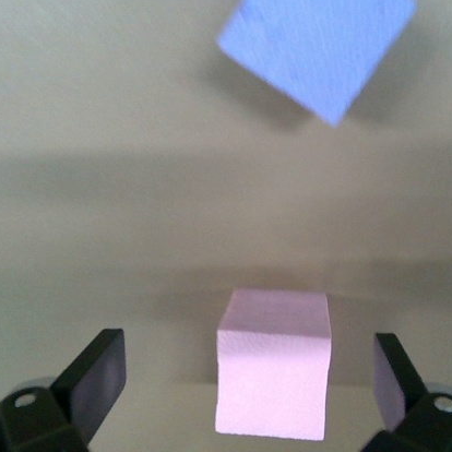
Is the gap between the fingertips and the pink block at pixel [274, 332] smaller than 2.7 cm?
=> No.
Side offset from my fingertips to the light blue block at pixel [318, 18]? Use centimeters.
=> right: 2.7
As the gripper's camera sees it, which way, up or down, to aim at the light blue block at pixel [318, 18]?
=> up
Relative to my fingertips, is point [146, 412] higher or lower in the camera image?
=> Lower.
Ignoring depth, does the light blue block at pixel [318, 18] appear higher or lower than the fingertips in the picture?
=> Higher.
